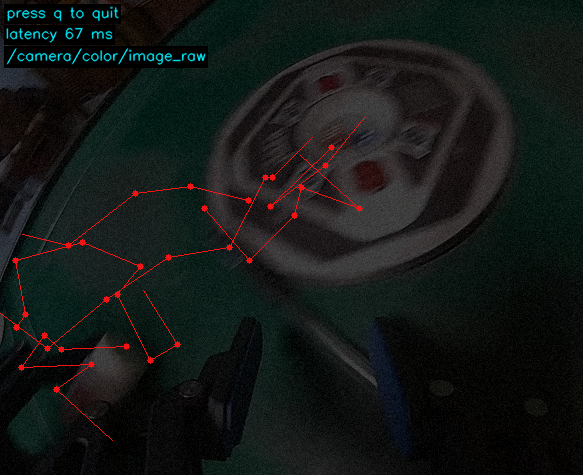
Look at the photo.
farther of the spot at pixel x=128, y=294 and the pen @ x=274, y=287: the spot at pixel x=128, y=294
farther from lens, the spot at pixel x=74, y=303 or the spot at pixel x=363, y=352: the spot at pixel x=74, y=303
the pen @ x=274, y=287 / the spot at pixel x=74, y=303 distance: 0.185m
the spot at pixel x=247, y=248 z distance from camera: 0.170m
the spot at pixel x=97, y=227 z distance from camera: 0.249m
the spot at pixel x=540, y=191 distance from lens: 0.119m
